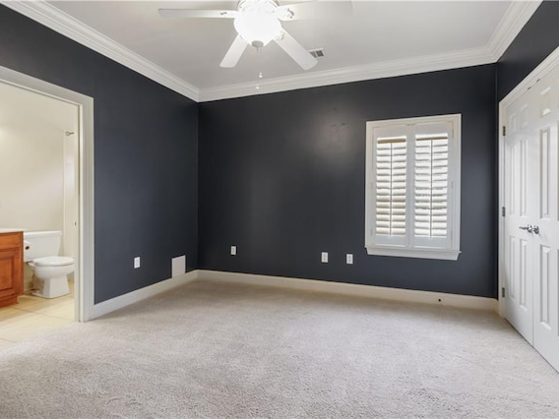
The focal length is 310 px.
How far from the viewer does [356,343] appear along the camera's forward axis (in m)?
2.46

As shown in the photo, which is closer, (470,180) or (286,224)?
(470,180)

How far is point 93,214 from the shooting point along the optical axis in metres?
3.05

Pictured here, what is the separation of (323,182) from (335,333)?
1.92 meters

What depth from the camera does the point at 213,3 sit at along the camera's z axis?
2.45 meters

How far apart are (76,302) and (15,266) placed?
123 cm

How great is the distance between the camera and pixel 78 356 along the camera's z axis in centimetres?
230

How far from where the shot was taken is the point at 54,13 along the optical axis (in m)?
2.58

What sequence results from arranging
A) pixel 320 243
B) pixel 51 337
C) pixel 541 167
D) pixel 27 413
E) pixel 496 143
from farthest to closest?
pixel 320 243 → pixel 496 143 → pixel 51 337 → pixel 541 167 → pixel 27 413

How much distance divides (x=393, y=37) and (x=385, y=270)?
2.51 meters

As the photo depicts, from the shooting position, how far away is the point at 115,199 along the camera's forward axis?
3313 mm

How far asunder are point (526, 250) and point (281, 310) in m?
2.28

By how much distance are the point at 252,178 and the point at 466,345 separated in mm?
3077

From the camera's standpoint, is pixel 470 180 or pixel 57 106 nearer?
pixel 470 180

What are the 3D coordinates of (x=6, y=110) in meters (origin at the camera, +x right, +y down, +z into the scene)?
(-3.44, -1.25, 3.98)

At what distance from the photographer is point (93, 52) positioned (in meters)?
3.04

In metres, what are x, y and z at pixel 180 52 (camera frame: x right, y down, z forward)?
(-1.06, -1.69, 3.34)

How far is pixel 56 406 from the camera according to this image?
1739mm

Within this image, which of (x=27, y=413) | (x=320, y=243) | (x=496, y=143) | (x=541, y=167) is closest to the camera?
(x=27, y=413)

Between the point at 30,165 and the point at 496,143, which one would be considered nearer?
the point at 496,143

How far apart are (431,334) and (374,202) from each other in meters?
1.57

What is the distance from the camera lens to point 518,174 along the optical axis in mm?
2639

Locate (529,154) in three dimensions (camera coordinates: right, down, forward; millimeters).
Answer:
(2010, -438, 2402)
